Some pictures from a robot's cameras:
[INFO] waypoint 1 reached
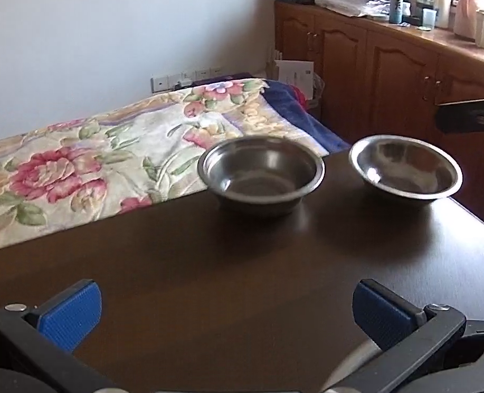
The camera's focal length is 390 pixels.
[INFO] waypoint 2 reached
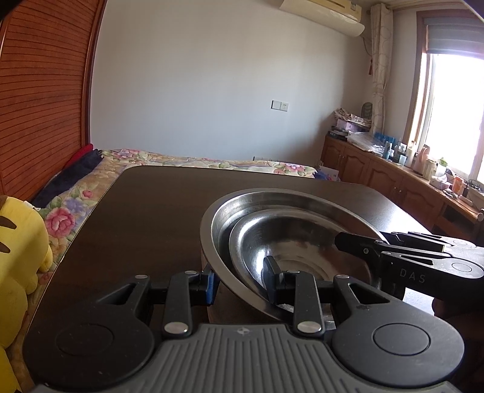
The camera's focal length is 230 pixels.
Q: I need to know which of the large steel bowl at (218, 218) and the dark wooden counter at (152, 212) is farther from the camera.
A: The dark wooden counter.
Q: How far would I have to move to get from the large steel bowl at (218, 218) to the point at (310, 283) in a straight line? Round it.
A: 10 cm.
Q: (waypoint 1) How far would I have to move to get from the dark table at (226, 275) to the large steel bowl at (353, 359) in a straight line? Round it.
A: 13 cm.
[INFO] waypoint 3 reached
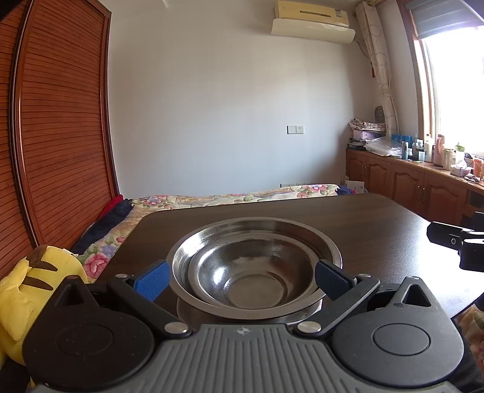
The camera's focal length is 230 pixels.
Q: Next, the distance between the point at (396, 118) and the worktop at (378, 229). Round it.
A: 196 cm.
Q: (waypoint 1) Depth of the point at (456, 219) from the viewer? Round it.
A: 39 cm.
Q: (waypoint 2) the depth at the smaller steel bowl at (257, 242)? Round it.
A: 20 cm.
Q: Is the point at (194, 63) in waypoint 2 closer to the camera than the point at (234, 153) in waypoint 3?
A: Yep.
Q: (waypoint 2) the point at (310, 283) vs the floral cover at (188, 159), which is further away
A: The floral cover at (188, 159).
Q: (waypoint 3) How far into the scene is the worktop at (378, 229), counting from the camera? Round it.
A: 40 cm.
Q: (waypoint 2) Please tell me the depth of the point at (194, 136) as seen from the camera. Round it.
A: 202 cm.
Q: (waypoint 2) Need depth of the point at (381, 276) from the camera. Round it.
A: 14 cm.
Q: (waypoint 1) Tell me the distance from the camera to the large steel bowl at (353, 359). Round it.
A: 26 cm.
